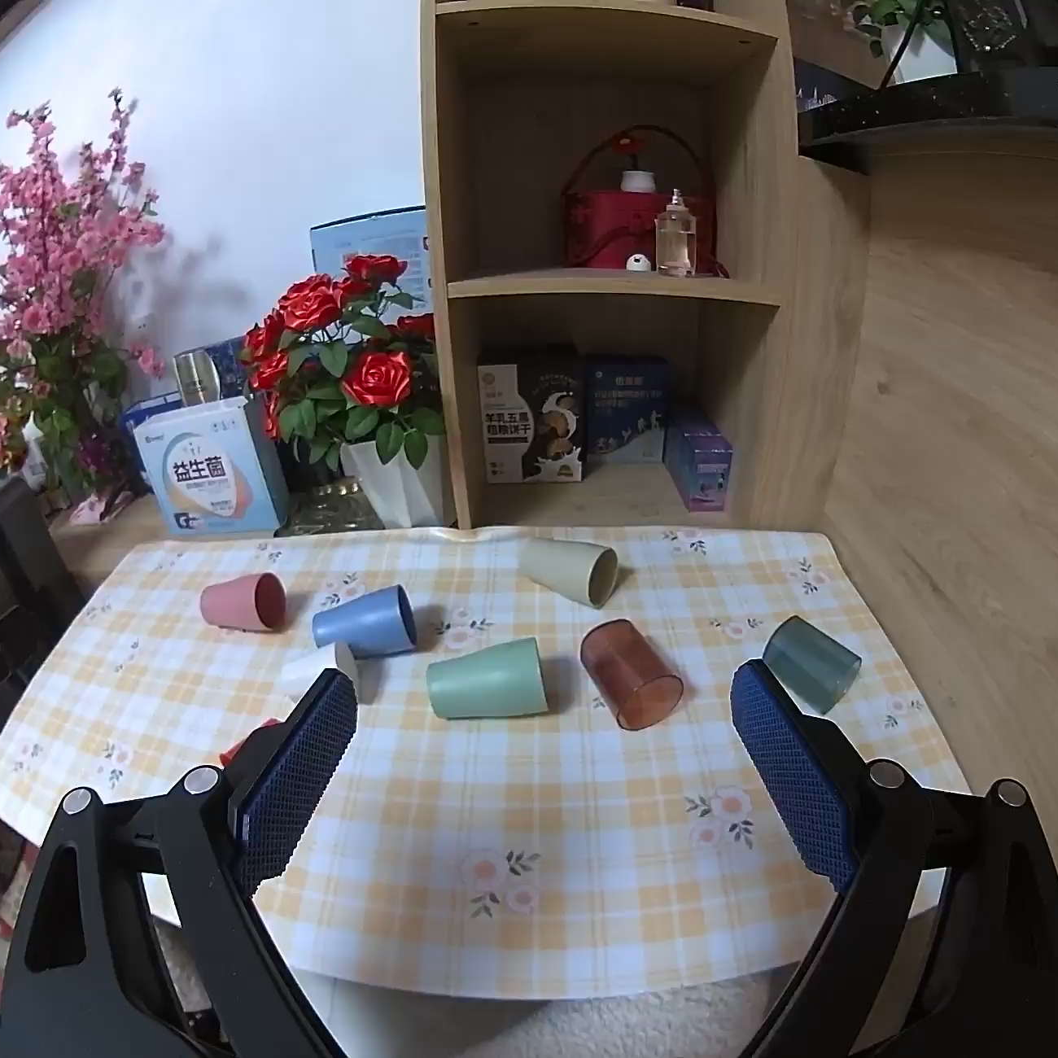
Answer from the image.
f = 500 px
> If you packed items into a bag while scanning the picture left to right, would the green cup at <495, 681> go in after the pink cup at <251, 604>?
yes
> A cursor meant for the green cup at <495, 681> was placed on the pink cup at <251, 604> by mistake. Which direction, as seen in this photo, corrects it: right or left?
right
